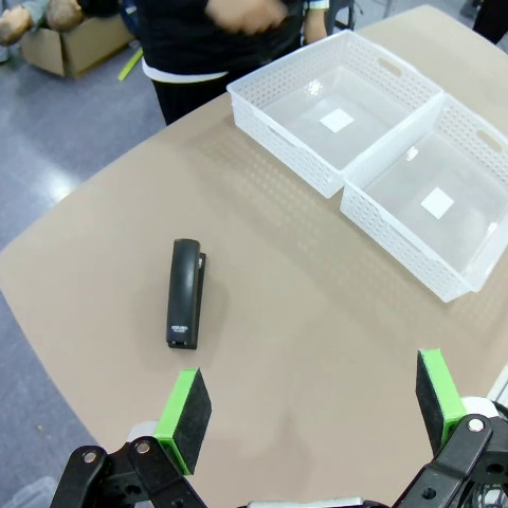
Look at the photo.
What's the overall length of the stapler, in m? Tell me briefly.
About 0.119 m.

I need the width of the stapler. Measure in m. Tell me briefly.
Best guess: 0.037 m.

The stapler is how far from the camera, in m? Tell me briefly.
Approximately 0.398 m.

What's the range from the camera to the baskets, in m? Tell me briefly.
Approximately 0.611 m.

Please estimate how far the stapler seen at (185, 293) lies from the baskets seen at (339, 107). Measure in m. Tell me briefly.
Somewhere around 0.413 m.

